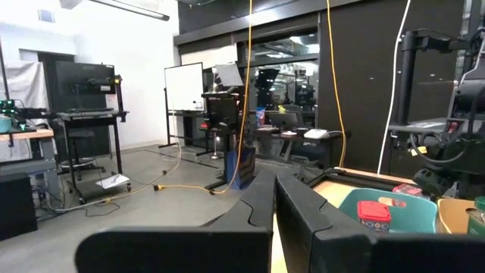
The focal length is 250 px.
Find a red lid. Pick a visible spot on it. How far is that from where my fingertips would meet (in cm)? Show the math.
Where the fingertips would meet: at (267, 181), depth ≈ 11.0 cm
Red lid: at (373, 211), depth ≈ 40.9 cm
Ahead = object depth - fingertip depth = 40.9 - 11.0 = 29.9 cm
Right of the fingertips ≈ 20.5 cm
Down from the fingertips ≈ 10.2 cm
Straight-line distance = √(ahead² + right² + down²) = √(29.9² + 20.5² + 10.2²) = 37.7 cm
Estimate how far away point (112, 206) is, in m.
2.786
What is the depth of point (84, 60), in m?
4.411
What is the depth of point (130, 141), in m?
5.074
